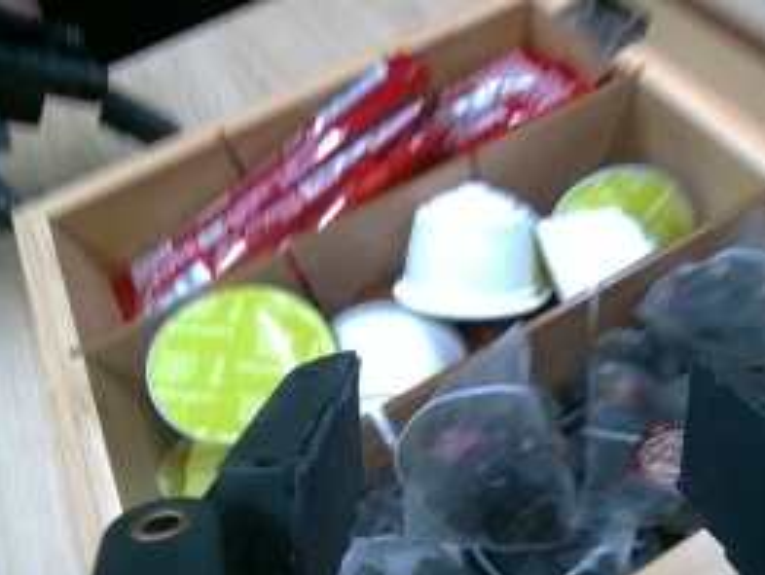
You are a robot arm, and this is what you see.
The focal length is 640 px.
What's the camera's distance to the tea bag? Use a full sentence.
The tea bag appears at a camera distance of 15.3 cm.
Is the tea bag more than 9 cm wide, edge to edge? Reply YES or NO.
NO.
